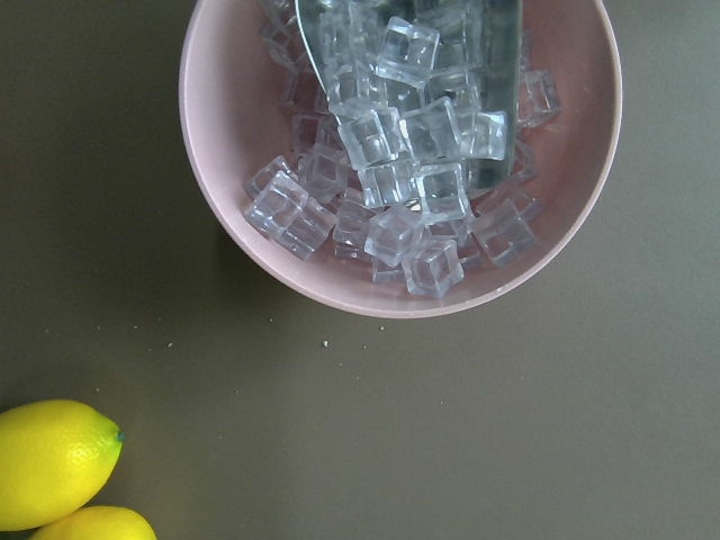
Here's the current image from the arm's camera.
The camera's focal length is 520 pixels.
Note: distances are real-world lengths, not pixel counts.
**Can you measure the point at [377, 522] to the point at [594, 330]?**
Approx. 0.189 m

**Can you measure the point at [620, 330] to the point at [236, 192]?**
Approx. 0.256 m

**Can you measure the point at [72, 268] to the point at [232, 456]?**
Approx. 0.156 m

**how far away is the point at [457, 519] from the camera in this shot**
Approx. 0.341 m

**camera to the point at [620, 330] distance pls**
Approx. 0.339 m

**Estimate the camera's range to the point at [236, 192].**
Approx. 0.264 m

